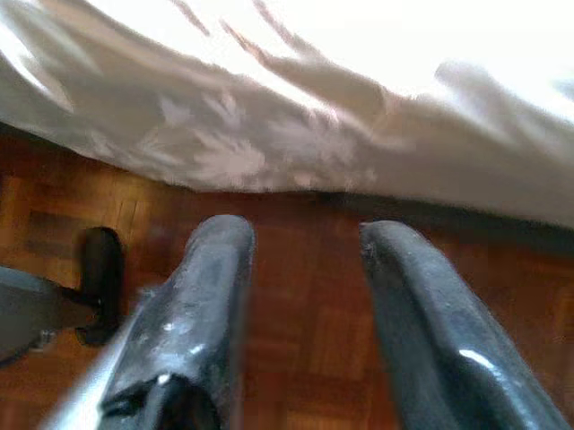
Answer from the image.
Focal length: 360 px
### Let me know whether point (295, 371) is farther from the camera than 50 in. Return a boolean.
False

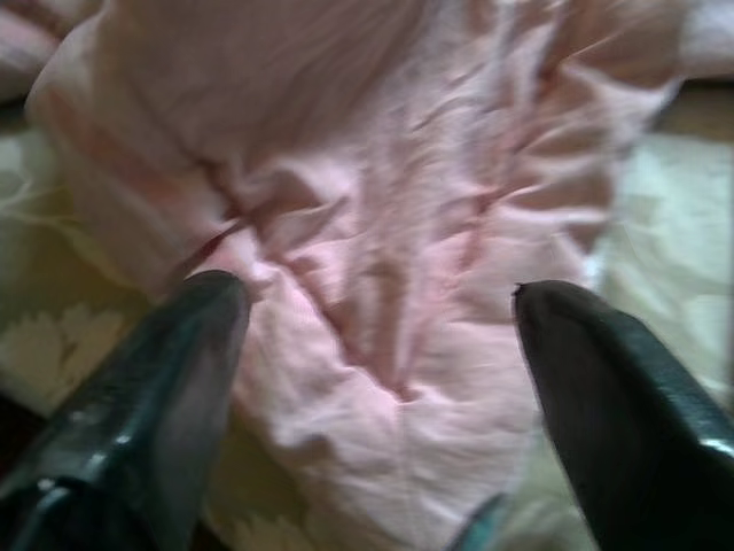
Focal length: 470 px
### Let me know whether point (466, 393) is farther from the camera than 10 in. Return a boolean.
False

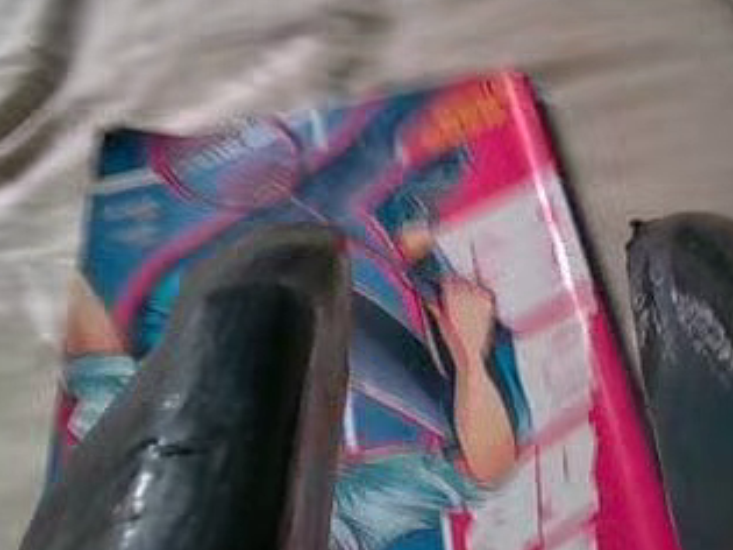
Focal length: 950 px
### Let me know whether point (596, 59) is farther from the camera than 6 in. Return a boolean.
True

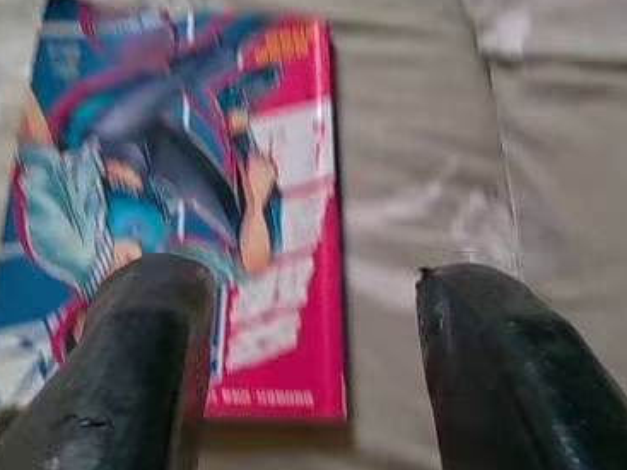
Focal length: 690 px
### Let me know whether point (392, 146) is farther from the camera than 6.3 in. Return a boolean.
True

